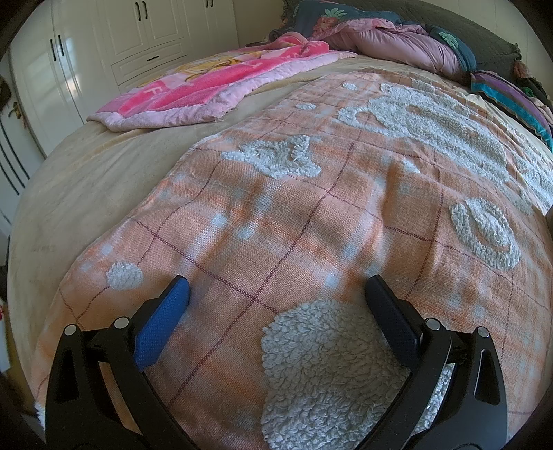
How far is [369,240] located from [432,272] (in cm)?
4.0

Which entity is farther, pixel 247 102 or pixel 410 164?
pixel 247 102

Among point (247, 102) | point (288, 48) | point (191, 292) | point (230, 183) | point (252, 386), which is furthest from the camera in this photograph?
point (288, 48)

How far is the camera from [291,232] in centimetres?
10.9

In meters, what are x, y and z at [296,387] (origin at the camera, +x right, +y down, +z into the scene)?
(0.008, 0.064, 0.063)

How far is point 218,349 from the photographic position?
7.5 cm

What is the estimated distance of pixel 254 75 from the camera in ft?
1.078

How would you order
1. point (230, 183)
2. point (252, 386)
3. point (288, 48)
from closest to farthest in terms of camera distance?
1. point (252, 386)
2. point (230, 183)
3. point (288, 48)

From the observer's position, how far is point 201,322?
83 millimetres

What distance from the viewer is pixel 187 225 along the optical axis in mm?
120

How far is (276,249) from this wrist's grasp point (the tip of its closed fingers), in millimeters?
34

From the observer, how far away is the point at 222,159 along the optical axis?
0.508ft

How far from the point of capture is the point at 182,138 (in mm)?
201

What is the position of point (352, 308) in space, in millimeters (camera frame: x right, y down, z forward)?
(33, 39, 83)

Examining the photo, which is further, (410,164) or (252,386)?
(410,164)

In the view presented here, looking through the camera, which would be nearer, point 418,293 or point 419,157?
point 418,293

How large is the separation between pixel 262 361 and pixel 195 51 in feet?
7.981

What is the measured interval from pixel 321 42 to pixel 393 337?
2.653 feet

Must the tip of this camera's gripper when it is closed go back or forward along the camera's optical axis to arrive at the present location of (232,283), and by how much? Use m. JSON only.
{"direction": "back", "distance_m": 0.036}

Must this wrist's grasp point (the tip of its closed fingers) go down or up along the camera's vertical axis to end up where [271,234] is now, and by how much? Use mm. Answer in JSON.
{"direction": "up", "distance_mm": 28}

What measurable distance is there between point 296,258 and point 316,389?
6.0 cm

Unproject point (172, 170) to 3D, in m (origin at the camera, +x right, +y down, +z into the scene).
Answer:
(-0.086, -0.042, 0.158)

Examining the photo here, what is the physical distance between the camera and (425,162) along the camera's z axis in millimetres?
142

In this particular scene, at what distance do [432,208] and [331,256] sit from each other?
8.1cm

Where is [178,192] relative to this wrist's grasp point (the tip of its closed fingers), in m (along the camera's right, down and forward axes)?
(-0.070, -0.054, 0.010)

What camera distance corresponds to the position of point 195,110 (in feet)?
0.784

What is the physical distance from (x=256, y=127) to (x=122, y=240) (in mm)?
155
